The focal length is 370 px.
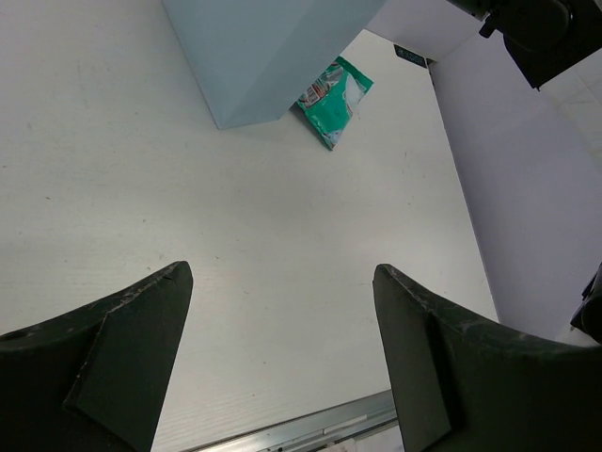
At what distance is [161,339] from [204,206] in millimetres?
359

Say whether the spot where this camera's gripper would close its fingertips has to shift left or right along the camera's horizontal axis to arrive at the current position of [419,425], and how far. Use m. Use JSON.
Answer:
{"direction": "right", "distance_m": 0.038}

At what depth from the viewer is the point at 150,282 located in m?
0.116

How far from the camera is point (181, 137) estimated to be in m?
0.475

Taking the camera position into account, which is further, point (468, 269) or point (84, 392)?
point (468, 269)

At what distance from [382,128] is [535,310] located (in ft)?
1.569

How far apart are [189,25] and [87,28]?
0.123m

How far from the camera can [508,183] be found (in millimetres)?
784

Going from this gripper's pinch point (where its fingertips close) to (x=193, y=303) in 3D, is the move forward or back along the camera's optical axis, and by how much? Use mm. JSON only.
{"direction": "forward", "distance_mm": 273}

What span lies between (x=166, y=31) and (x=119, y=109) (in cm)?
15.1

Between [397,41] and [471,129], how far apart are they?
0.870 ft

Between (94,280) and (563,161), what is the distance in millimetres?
814

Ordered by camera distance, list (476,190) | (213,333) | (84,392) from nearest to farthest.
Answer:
(84,392) → (213,333) → (476,190)

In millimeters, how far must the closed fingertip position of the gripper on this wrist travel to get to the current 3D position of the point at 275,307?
339

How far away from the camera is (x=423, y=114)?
0.813 metres

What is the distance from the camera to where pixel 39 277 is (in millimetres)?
351

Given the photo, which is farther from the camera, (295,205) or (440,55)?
(440,55)

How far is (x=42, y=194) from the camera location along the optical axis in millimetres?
372

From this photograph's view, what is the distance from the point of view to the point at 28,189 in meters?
0.367

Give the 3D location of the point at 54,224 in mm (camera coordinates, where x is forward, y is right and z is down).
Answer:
(370, -243, -5)

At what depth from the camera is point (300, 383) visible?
46.5 centimetres

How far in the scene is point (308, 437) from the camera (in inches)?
17.71

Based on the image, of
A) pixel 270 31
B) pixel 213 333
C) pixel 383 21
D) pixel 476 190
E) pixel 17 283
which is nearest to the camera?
pixel 17 283

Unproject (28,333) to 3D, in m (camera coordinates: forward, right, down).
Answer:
(0.077, -0.056, 0.022)

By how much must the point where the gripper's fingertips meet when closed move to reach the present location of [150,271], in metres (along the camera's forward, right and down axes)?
(0.258, -0.154, 0.030)

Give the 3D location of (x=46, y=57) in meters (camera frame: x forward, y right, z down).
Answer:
(0.413, -0.280, -0.194)

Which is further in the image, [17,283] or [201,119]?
[201,119]
